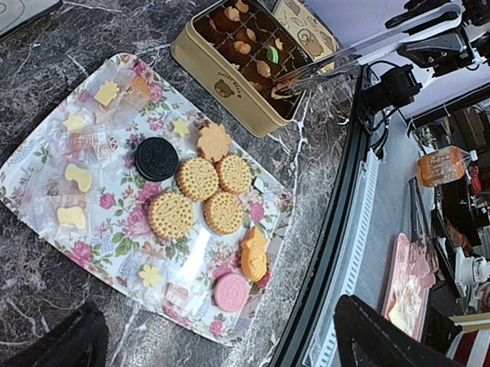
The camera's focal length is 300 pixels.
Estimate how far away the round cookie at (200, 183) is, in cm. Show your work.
True size ~ 4.5 cm
Endpoints: (186, 161), (209, 196)
Size in pixels = sqrt((209 - 186)**2 + (196 - 161)**2) = 42 px
Distance = focal length * true size / size in pixels = 300 * 4.5 / 42 = 32.1 cm
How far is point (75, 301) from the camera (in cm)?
22.1
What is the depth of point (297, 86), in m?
0.35
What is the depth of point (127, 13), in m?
0.35
